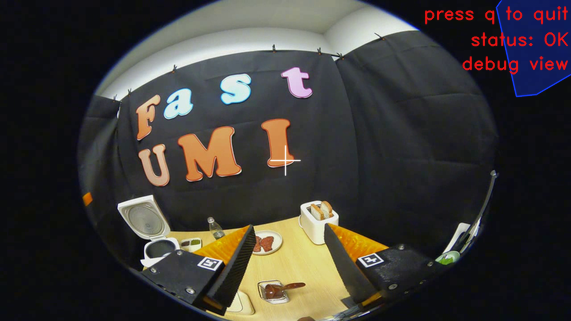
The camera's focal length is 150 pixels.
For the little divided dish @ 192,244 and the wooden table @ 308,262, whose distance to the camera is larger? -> Looks like the little divided dish.
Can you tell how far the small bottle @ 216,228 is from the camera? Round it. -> It's roughly 56cm from the lens.
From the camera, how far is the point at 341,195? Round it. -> About 98cm.
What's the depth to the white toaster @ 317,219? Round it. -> The depth is 53cm.
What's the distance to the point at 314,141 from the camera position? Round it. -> 88cm from the camera.
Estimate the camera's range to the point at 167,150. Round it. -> Maybe 64cm.
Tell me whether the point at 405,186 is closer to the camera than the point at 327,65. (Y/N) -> Y
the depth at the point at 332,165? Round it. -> The camera is 93cm from the point at 332,165.
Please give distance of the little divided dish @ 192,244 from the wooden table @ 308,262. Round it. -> Approximately 64cm.
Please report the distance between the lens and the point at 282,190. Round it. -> 87cm.
